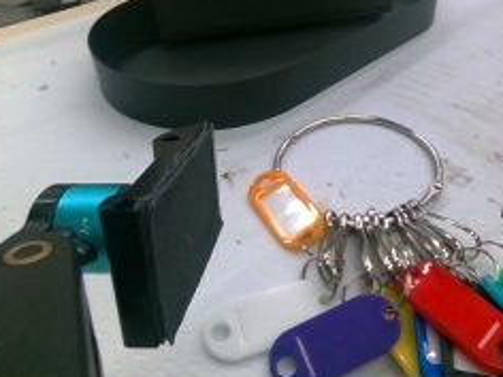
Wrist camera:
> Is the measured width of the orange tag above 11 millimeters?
yes
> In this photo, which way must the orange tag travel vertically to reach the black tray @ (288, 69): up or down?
up
